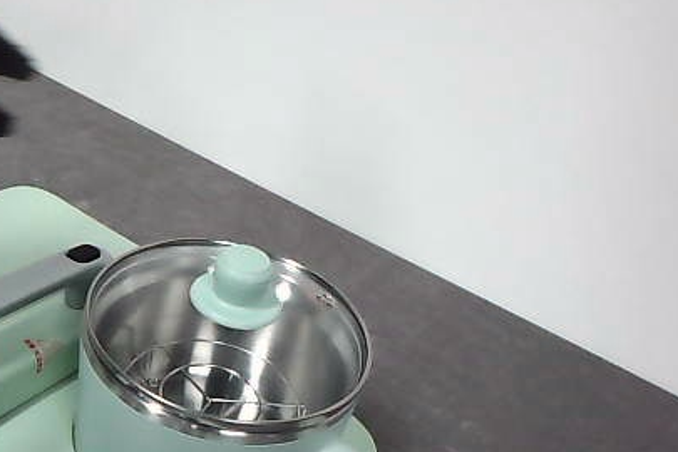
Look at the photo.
I need the length of the lid at (208,365). Answer in centimeters.
15.3
distance from camera to the lid at (208,365) (centimeters)?
45.5
